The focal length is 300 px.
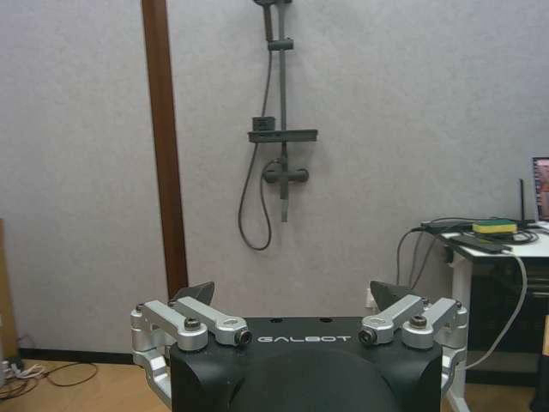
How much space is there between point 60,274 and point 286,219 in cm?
109.0

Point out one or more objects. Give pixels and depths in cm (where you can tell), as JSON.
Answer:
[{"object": "rack post", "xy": [163, 146]}, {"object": "black shower pole", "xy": [283, 109], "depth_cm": 113.3}]

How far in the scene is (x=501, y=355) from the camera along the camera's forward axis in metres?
1.161

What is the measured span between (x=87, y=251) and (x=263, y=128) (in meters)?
0.969

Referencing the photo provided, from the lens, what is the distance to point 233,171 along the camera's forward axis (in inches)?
48.30

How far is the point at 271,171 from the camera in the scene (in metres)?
1.181

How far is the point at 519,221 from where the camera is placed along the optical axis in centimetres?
102.9

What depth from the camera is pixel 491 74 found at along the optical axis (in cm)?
107.2

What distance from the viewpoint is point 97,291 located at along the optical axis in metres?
1.375

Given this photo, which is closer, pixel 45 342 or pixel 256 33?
pixel 256 33

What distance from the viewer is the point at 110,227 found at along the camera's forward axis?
1.324 meters

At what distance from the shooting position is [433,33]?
3.531 ft

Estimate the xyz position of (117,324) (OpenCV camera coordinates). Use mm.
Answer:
(-697, 549, 1386)

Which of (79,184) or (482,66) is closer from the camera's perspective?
(482,66)

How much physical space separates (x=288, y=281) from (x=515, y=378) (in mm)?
983

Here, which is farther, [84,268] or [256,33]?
[84,268]

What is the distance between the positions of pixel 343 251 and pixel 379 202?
0.244 metres

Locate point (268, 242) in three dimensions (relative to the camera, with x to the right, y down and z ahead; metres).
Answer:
(0.009, 0.148, 1.231)
